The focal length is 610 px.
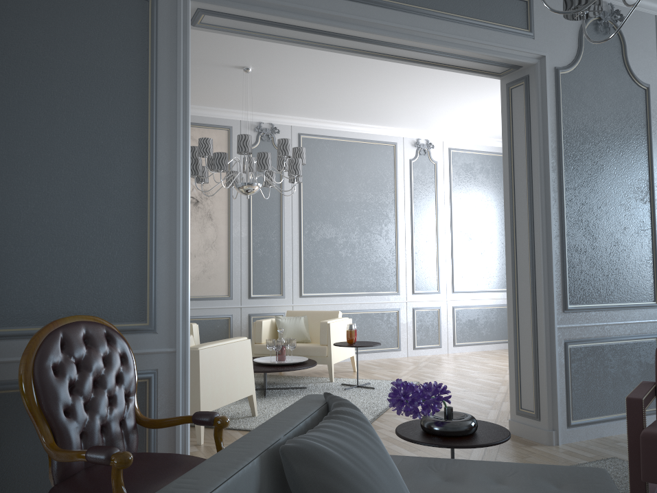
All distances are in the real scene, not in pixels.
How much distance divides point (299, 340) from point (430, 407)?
403 cm

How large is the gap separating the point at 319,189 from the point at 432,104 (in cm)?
157

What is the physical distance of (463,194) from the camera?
7766 millimetres

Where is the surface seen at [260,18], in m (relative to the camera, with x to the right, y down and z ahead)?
(-0.32, -1.08, 2.88)

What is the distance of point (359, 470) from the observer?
3.53 feet

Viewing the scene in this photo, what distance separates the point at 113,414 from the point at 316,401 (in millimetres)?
1121

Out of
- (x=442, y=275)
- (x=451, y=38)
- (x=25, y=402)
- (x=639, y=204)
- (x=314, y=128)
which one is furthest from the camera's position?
(x=442, y=275)

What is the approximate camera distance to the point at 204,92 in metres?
5.83

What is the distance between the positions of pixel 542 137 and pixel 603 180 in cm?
52

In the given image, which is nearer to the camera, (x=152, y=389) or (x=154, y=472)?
(x=154, y=472)

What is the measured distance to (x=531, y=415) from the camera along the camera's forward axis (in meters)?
3.53

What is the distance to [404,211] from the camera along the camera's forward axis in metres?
7.38

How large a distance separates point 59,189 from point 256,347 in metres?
3.62

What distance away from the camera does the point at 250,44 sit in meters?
4.64

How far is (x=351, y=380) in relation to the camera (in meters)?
5.59

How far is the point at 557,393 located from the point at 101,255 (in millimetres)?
2545

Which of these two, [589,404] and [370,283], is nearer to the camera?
[589,404]

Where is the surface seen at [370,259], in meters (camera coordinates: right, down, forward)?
(0.49, 0.16, 7.14)

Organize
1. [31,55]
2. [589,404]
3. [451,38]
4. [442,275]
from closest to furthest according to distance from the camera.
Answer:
[31,55] < [451,38] < [589,404] < [442,275]

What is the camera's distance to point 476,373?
6005mm

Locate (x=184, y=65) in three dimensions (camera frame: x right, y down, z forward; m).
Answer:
(-0.63, -0.79, 2.65)

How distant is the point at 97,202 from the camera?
97.0 inches
